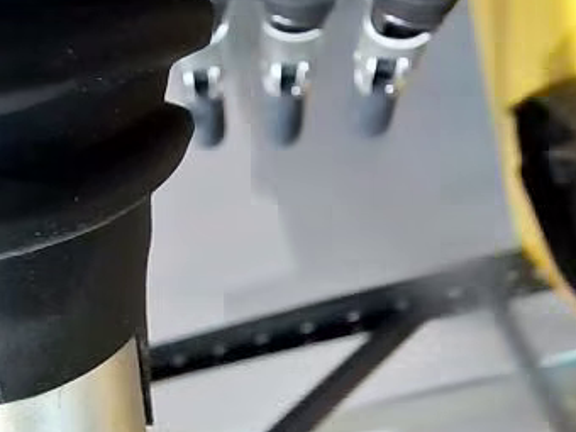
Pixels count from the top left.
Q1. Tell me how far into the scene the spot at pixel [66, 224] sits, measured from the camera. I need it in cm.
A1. I'd estimate 6.2 cm.

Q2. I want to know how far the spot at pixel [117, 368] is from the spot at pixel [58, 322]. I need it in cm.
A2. Roughly 1.7 cm in a straight line.

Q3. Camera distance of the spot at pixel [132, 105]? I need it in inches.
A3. It's 2.6 in away.

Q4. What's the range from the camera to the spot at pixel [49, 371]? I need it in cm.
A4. Looks like 7.6 cm.

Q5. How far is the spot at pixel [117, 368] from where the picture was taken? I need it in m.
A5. Its depth is about 0.085 m.

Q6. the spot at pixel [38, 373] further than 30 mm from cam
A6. Yes.

